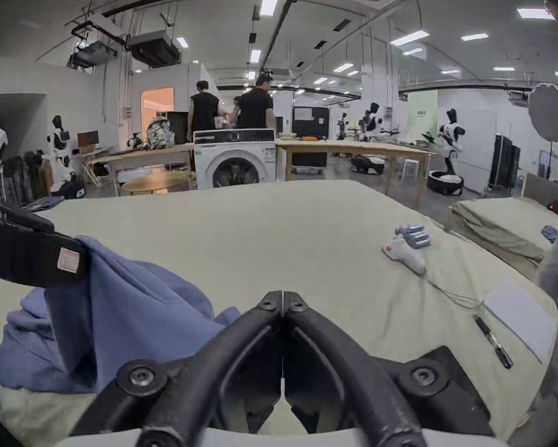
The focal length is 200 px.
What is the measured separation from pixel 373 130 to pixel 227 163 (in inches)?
139.14

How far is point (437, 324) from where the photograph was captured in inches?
9.70

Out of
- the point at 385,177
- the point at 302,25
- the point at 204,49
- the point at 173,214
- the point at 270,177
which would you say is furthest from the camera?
the point at 204,49

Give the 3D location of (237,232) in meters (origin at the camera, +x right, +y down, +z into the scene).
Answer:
(-0.116, 0.026, 0.557)

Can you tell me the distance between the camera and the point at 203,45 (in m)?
5.753

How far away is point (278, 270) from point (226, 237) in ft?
0.627

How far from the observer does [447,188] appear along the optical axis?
8.832 ft

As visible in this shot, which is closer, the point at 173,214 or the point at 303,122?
the point at 173,214

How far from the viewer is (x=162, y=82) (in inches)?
175.47

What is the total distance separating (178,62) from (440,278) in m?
7.143

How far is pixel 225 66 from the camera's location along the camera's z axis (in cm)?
654.4

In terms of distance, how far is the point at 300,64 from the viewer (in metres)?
7.035

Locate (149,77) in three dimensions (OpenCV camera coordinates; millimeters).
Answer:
(-3996, -4282, 4258)

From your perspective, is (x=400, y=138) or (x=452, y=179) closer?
(x=452, y=179)

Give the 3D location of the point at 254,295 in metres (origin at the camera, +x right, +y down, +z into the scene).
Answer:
(-0.044, 0.129, 0.350)

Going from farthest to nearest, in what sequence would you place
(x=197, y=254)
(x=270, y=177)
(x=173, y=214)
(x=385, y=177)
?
(x=385, y=177) → (x=270, y=177) → (x=173, y=214) → (x=197, y=254)

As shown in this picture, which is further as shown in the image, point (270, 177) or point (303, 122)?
point (303, 122)

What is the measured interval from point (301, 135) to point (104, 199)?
319.1cm

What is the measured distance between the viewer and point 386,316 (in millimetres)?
288

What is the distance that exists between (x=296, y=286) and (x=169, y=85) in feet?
22.183

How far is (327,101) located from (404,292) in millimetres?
8428

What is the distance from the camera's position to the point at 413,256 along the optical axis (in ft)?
1.271

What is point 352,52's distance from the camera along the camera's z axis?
17.847 feet
